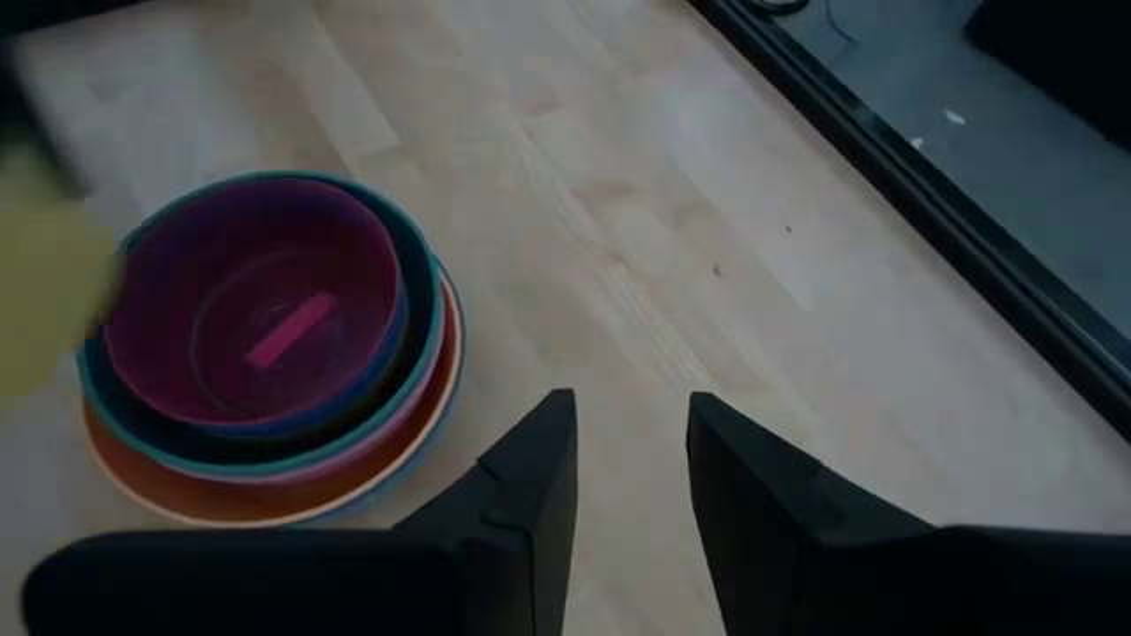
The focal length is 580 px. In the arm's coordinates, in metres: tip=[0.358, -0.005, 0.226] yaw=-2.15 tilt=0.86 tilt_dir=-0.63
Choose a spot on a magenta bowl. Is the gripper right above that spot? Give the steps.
Magenta bowl: at (257, 308)
Going straight down, the gripper lands at: (560, 557)
Offset right in the picture ≈ -0.158 m
Offset up in the picture ≈ 0.105 m
Picture right, in the arm's axes = (cos(yaw), sin(yaw)) = (cos(-2.15), sin(-2.15)) = (-0.547, -0.837)
Picture up, in the arm's axes = (-sin(yaw), cos(yaw)) = (0.837, -0.547)
Move = offset right × picture right + offset up × picture up = -0.158 × (-0.547, -0.837) + 0.105 × (0.837, -0.547) = (0.174, 0.075) m
New position = tip + move = (0.358, -0.005) + (0.174, 0.075) = (0.532, 0.070) m
Distance to move = √(0.174² + 0.075²) = 0.189 m
Lined up (within 0.02 m)? 0.189 ≥ 0.02, so no
